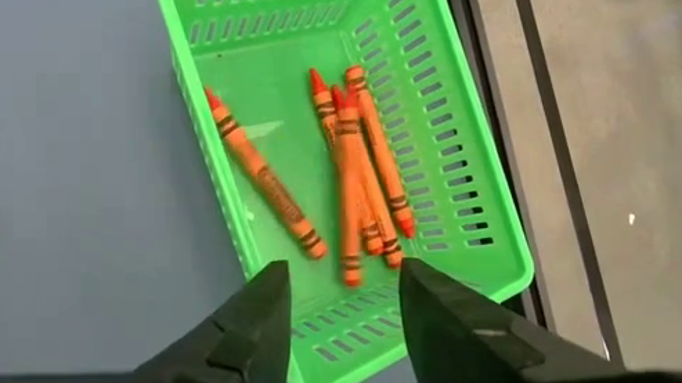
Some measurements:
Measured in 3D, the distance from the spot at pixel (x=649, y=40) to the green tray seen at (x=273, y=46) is 211 cm.
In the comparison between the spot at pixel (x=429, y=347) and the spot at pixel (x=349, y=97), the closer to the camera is the spot at pixel (x=429, y=347).
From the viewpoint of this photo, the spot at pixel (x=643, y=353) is 158 cm away.
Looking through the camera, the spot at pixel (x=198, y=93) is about 14 cm away.
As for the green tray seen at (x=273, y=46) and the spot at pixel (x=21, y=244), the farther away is the green tray seen at (x=273, y=46).
